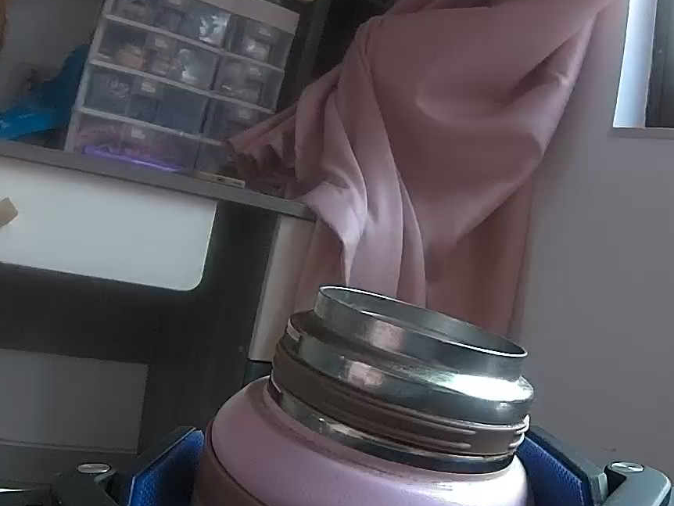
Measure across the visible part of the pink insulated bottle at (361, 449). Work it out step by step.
True size ≈ 5.8 cm
Endpoints: (203, 451), (515, 449)
Size in the image = √((515 − 203)² + (451 − 449)²) = 312 px
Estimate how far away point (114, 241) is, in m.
0.689
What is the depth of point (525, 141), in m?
0.887
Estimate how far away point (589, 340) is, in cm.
85.6
